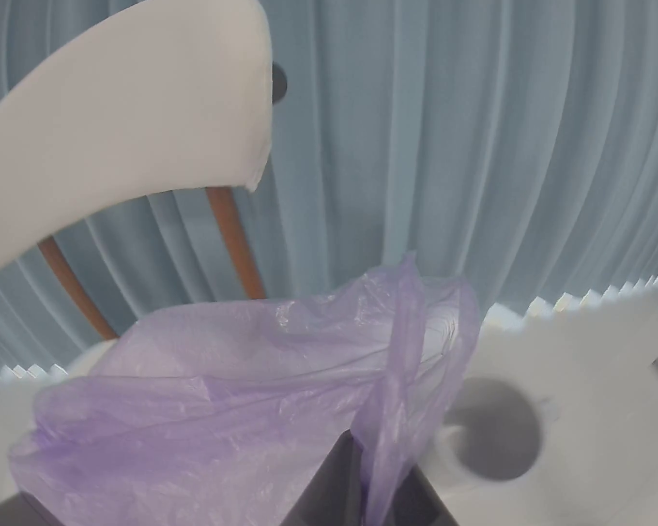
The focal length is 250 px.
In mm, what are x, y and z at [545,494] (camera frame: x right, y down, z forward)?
(518, 553, 305)

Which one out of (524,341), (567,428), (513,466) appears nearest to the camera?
(513,466)

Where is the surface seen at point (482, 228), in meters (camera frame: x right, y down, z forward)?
(0.402, -0.102, 0.596)

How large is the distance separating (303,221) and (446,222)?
12.81 inches

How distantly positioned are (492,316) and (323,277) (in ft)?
2.24

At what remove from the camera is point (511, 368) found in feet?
2.05

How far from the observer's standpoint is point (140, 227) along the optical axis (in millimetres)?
412

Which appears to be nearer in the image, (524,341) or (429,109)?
(429,109)

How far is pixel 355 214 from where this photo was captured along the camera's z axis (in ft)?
1.73

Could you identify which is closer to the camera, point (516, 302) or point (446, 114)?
point (446, 114)

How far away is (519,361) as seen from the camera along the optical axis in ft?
2.10

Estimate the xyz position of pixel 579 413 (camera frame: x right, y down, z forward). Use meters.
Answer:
(0.754, 0.437, 0.441)

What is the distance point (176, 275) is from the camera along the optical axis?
0.48 m

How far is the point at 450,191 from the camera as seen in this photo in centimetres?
50.5

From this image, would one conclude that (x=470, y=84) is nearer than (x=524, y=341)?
Yes

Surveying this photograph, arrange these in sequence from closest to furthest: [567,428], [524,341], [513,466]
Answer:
1. [513,466]
2. [567,428]
3. [524,341]

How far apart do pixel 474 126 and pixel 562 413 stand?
0.82 meters

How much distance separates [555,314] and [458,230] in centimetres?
72.6

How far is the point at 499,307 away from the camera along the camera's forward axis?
2.586 ft

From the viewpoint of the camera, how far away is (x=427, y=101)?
0.44m

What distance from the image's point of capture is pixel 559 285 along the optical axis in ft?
2.33

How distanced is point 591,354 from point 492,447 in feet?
2.07

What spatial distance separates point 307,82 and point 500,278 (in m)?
0.68
